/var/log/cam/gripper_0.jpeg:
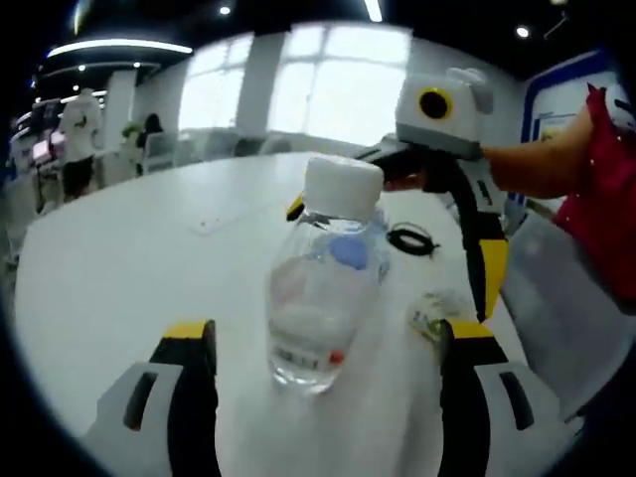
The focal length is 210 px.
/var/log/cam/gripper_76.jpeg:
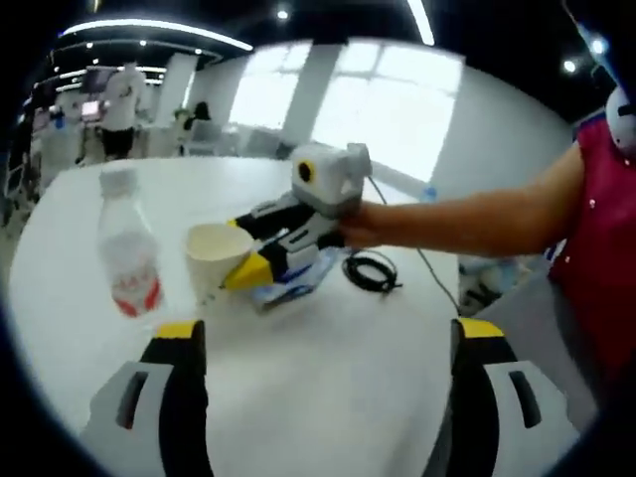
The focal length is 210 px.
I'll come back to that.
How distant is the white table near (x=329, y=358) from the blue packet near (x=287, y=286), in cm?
12.2
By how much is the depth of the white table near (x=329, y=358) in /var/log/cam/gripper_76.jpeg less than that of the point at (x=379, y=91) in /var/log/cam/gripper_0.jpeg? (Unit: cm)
189.5
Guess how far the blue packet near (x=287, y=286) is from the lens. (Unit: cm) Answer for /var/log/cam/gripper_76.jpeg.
29.6
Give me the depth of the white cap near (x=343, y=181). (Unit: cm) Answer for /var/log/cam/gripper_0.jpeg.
6.9
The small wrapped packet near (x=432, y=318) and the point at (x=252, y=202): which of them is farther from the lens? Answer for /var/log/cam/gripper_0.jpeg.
point at (x=252, y=202)
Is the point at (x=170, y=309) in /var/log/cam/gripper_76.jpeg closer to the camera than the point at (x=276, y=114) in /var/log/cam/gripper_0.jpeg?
Yes.
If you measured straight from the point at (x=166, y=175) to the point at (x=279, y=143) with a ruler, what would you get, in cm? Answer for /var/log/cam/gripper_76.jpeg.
226.4
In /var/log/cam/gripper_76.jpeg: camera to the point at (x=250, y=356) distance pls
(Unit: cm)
18.5
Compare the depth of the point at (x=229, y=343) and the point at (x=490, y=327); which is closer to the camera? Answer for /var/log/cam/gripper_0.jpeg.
point at (x=229, y=343)
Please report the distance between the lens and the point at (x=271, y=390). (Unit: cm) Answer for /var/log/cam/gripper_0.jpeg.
13.7
